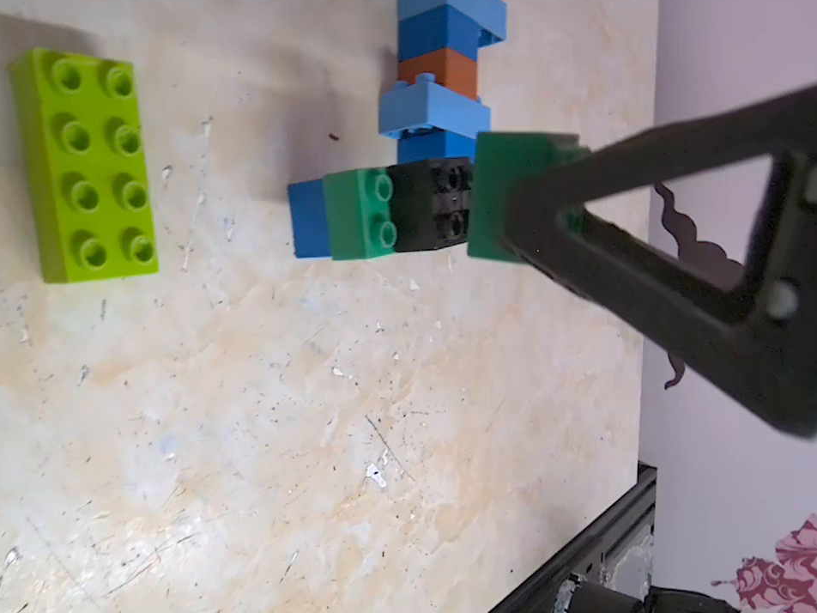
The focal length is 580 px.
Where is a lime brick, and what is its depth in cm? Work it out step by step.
Location: (72, 91)
Edges: (25, 170), (144, 153)
Size in the image = sqrt((144 - 25)^2 + (170 - 153)^2) = 120 px
Real size: about 3.6 cm
Depth = focal length * real size / size in the image = 580 * 3.6 / 120 = 17.4 cm
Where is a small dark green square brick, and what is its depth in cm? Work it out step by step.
Location: (358, 191)
Edges: (327, 217), (389, 211)
Size in the image = sqrt((389 - 327)^2 + (217 - 211)^2) = 62 px
Real size: about 2.4 cm
Depth = focal length * real size / size in the image = 580 * 2.4 / 62 = 22.5 cm
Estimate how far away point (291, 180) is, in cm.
26.2
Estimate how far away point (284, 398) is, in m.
0.27
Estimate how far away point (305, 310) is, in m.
0.27
